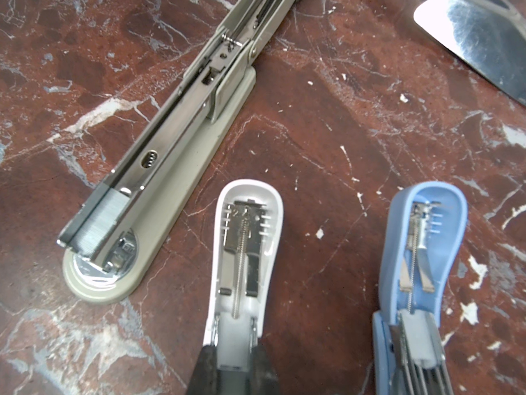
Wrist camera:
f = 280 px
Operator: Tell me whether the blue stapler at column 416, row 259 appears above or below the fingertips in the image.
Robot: above
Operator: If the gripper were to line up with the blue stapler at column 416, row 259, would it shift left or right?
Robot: right
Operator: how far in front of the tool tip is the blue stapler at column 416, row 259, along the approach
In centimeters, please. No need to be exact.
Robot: about 4 centimeters
